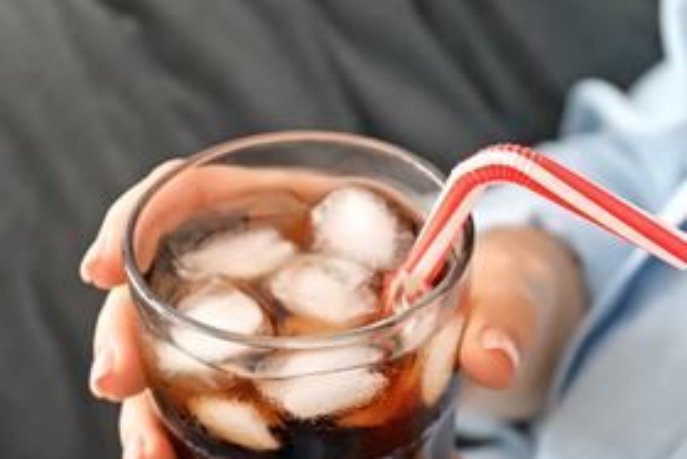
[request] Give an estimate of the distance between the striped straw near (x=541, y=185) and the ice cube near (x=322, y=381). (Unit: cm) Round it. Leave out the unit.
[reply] 7
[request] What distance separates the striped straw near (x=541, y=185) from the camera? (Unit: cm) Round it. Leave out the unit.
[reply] 46
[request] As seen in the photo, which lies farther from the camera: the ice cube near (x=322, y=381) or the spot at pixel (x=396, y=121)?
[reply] spot at pixel (x=396, y=121)
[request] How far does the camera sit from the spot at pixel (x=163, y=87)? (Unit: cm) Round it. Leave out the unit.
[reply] 71
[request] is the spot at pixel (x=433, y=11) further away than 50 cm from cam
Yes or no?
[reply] yes
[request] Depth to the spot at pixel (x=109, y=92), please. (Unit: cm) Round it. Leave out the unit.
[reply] 69
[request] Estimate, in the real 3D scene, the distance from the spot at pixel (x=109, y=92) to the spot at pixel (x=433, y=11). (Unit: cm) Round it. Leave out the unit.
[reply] 15
